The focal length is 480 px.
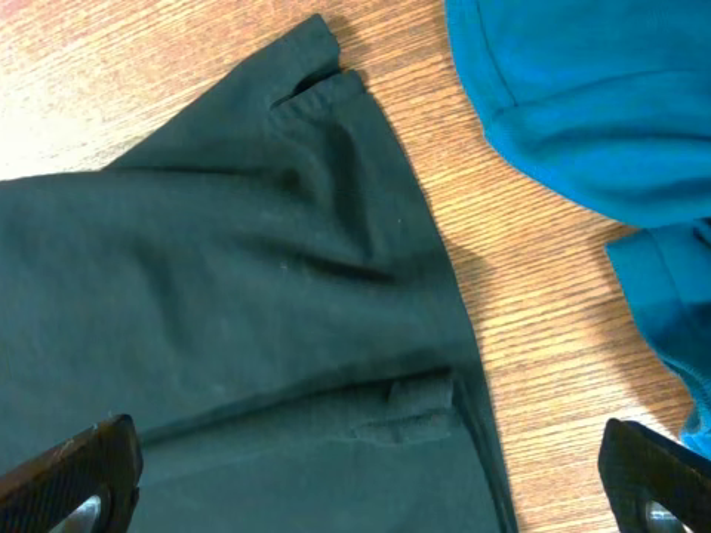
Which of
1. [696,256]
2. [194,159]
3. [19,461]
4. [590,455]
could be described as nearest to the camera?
[696,256]

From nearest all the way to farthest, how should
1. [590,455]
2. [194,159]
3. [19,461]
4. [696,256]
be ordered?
1. [696,256]
2. [590,455]
3. [194,159]
4. [19,461]

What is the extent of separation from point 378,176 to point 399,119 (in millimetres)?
27

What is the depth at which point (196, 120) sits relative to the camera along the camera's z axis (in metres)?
0.231

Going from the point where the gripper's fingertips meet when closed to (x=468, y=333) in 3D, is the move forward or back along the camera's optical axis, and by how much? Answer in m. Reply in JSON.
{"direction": "forward", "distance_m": 0.118}

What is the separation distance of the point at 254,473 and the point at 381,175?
0.157m

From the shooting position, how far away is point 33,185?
0.253 metres

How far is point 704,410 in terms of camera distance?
16.1cm

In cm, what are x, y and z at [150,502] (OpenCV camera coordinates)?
(-10.6, 12.2, 25.3)

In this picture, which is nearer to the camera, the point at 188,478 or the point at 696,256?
the point at 696,256

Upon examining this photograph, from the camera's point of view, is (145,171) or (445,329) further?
(145,171)

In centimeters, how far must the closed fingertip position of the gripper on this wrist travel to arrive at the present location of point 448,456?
13.9

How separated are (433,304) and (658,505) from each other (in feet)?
0.465

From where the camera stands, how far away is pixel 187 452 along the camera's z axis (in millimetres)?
244

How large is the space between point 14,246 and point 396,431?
8.57 inches

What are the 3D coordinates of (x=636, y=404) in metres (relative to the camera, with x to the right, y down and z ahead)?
(0.122, 0.060, 0.201)

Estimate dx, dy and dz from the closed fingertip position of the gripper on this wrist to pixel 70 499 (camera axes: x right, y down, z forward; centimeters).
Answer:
(-4.8, 0.1, -1.9)

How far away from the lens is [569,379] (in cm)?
20.6

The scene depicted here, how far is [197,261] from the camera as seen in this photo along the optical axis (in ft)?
0.778

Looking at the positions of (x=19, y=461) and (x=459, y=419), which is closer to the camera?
(x=459, y=419)

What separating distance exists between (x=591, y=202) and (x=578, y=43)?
0.063 metres

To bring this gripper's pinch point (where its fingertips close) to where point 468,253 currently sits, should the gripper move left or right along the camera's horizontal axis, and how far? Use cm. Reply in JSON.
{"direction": "right", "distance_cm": 4.6}

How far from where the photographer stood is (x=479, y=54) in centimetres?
19.7

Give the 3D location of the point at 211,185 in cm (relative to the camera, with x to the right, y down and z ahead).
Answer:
(-6.8, -3.8, 23.2)

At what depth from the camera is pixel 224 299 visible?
236 millimetres

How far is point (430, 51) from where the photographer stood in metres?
0.210

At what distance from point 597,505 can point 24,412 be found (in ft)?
0.952
